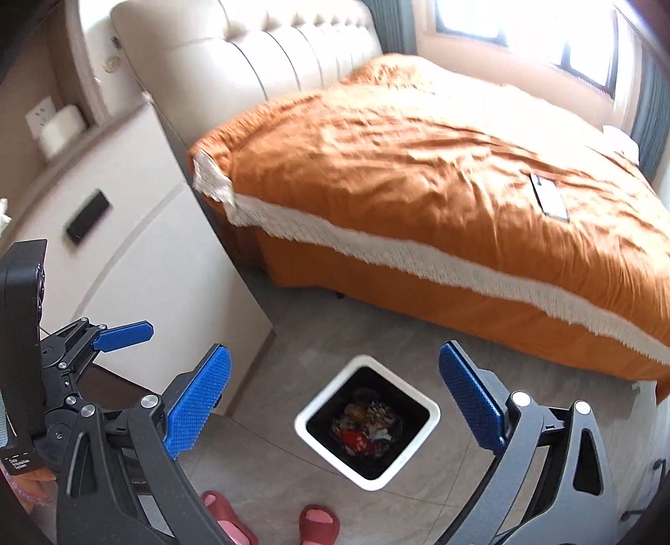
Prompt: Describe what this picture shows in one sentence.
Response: Two gripper arms with blue pads reach into a bedroom with a made bed, a pale cabinet and an open bin on a grey floor, while someone's feet in slippers show at the bottom.

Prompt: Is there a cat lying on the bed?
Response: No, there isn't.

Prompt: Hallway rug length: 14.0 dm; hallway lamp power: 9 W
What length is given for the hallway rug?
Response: 14.0 dm

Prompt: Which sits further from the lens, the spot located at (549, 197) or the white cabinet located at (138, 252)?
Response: spot located at (549, 197)

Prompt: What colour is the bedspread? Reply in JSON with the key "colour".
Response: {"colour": "orange"}

